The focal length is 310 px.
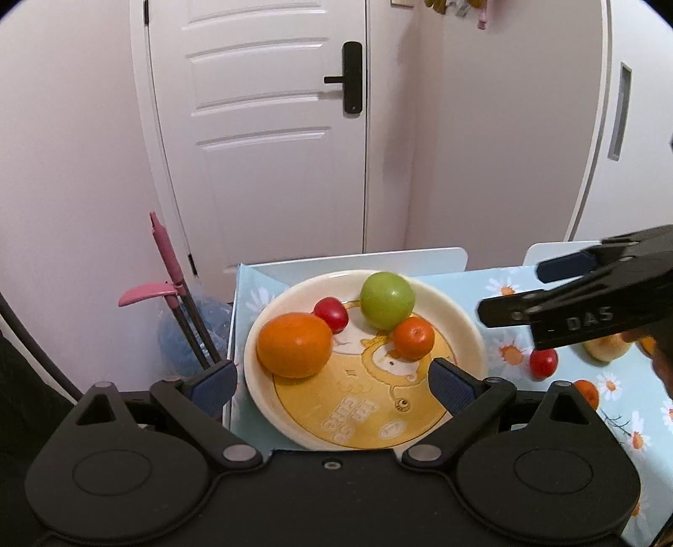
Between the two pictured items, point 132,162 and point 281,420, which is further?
point 132,162

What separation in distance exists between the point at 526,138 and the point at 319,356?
2.035ft

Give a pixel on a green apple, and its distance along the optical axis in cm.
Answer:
[387, 300], 27.1 cm

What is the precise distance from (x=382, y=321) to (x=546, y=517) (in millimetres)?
242

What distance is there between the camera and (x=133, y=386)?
75.9 centimetres

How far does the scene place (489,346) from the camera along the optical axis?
0.932 feet

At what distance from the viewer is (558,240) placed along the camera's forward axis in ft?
1.594

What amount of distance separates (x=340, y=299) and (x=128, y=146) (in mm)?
951

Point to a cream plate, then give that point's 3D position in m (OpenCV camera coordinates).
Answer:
(459, 320), at (0.117, 0.027, 0.273)

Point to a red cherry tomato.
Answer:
[331,314]

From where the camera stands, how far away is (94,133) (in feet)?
1.909

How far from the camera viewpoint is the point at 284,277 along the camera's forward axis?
1.104ft

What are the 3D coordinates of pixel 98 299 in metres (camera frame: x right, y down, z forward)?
(-0.605, 0.021, 0.647)

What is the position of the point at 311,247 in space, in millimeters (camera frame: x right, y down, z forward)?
(-89, -186, 1335)

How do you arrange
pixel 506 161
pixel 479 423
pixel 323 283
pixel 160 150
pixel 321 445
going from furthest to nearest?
pixel 160 150, pixel 506 161, pixel 323 283, pixel 321 445, pixel 479 423

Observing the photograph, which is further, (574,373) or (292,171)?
(292,171)

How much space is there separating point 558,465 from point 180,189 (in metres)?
1.275

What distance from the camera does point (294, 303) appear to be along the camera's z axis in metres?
0.301

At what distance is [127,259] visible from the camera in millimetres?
825

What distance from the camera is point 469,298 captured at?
0.340 meters

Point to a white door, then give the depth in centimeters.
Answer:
[274,126], 98.8 centimeters
